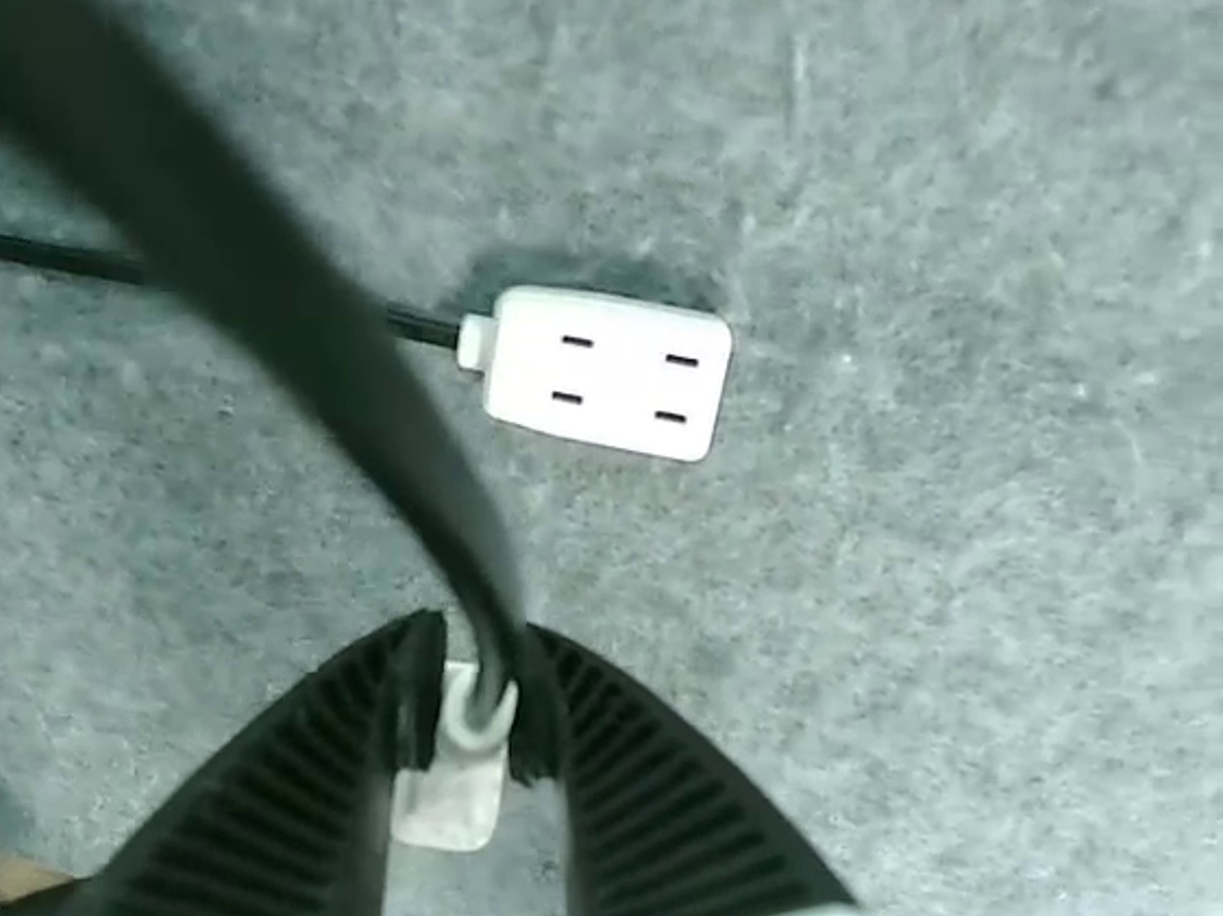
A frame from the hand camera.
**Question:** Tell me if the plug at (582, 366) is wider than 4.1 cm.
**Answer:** No.

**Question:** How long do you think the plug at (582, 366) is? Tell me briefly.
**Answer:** Approximately 5.7 cm.

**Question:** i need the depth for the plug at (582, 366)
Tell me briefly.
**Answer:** Roughly 20.1 cm from the viewpoint.

